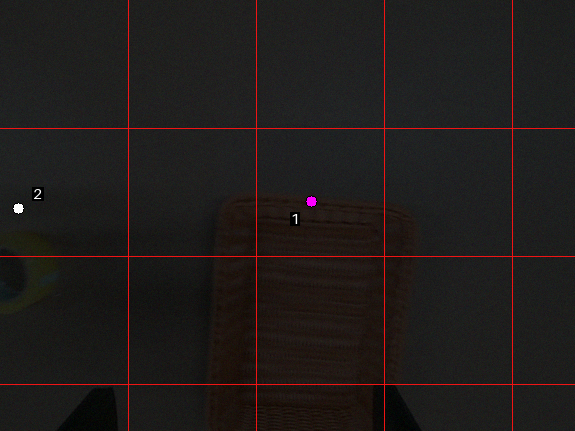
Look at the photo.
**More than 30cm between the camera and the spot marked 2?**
yes

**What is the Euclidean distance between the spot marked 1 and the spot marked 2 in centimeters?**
41.0

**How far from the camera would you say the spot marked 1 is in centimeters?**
53.7

